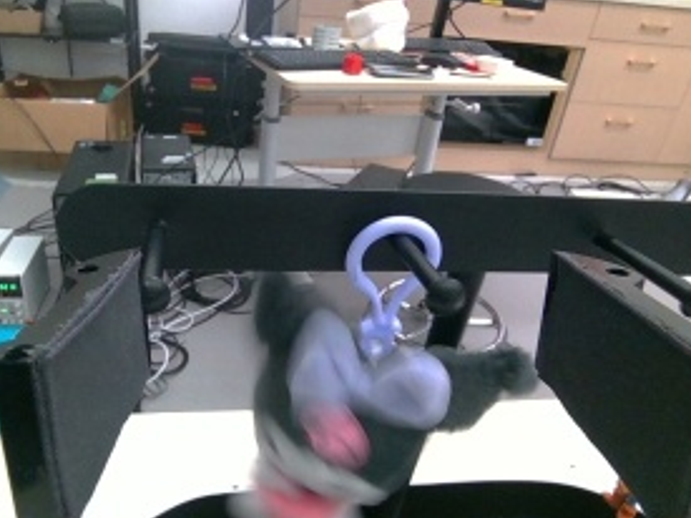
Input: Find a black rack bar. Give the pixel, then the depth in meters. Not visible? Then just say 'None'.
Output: (262, 225), 0.15 metres
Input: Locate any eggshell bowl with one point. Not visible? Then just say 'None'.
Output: None
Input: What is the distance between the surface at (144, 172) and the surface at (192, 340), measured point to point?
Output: Just about 0.48 metres.
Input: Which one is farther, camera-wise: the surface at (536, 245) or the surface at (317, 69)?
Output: The surface at (317, 69) is farther.
